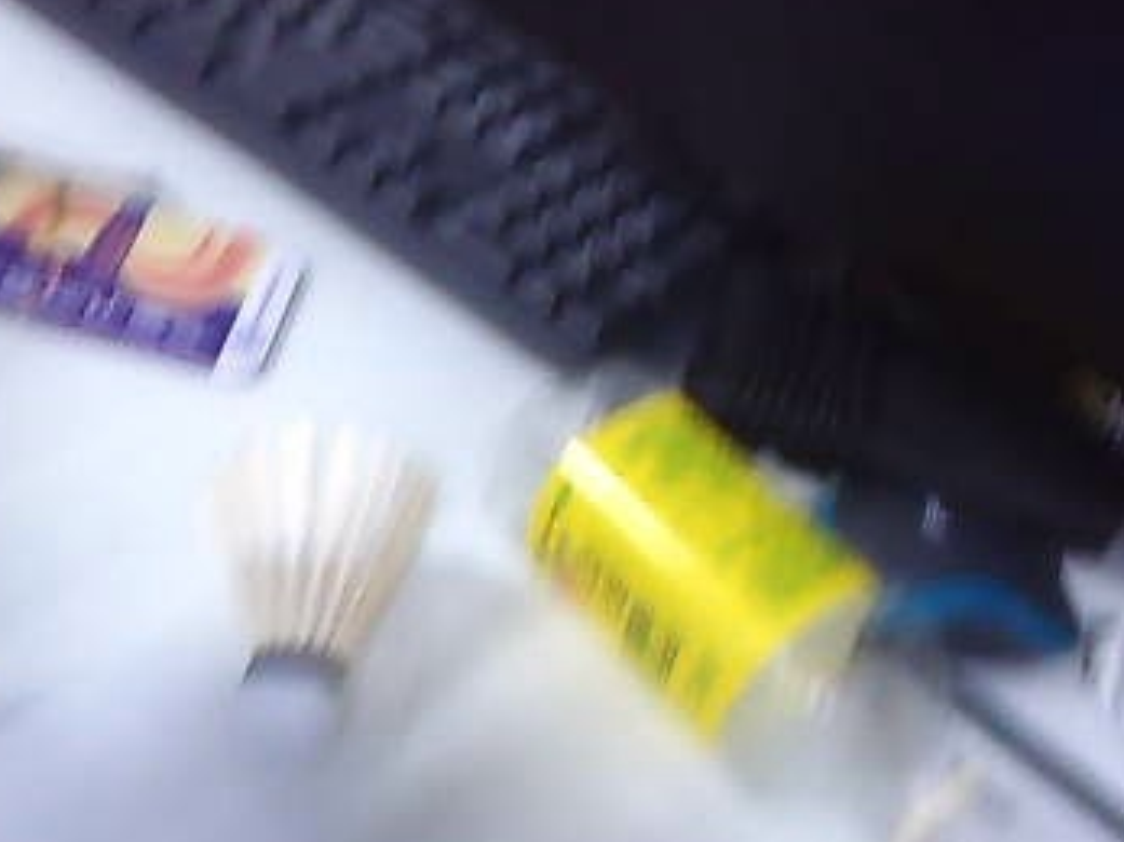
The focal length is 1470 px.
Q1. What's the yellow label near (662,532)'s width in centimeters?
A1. 5.8

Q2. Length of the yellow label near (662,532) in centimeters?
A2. 8.2

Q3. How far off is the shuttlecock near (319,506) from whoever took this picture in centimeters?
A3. 38.8

